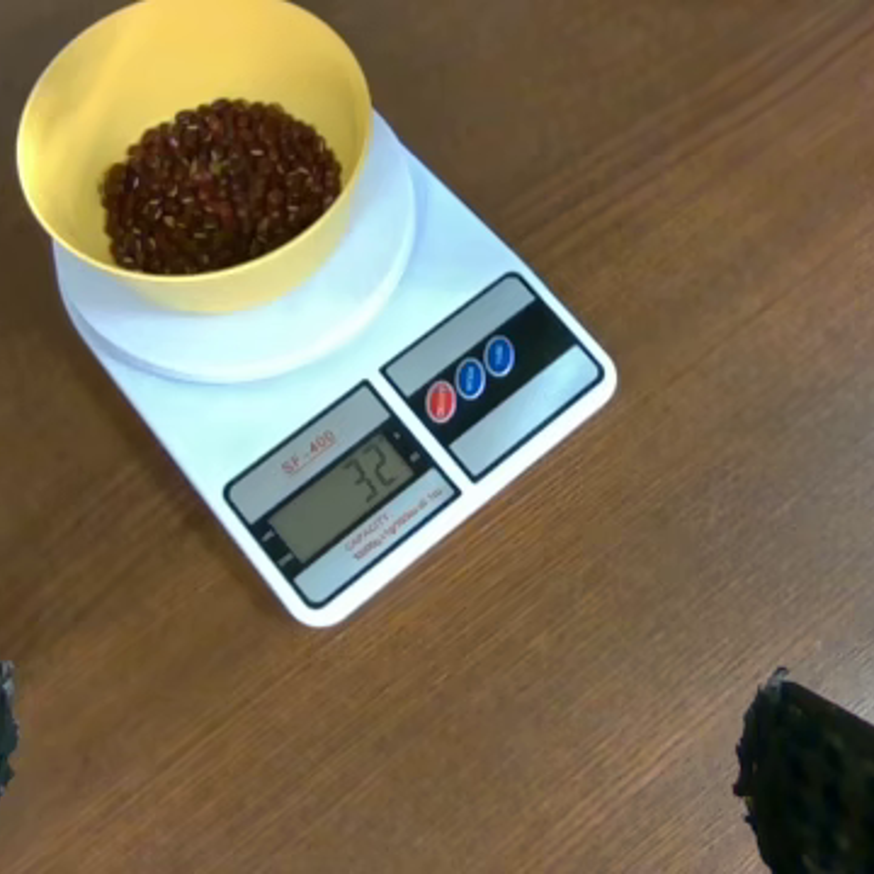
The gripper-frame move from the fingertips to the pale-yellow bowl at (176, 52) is 8.0 cm left, 7.3 cm up and 25.8 cm forward.
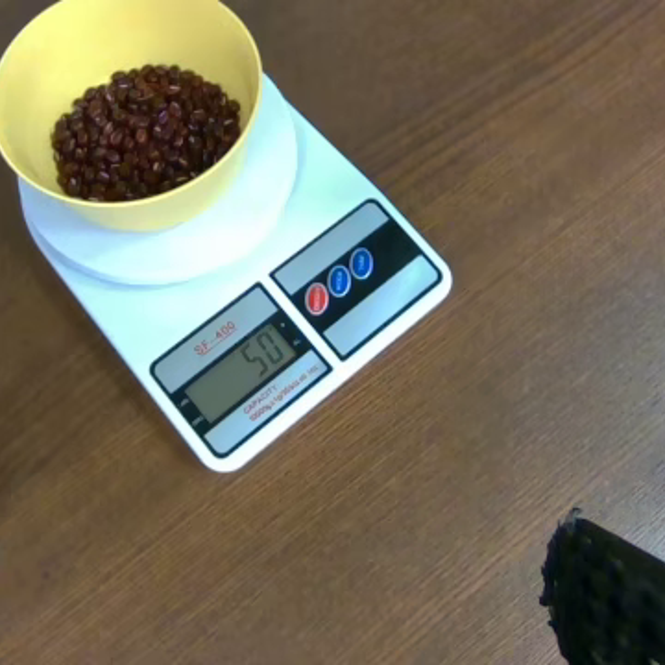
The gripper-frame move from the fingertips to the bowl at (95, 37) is 8.9 cm left, 7.4 cm up and 25.4 cm forward.
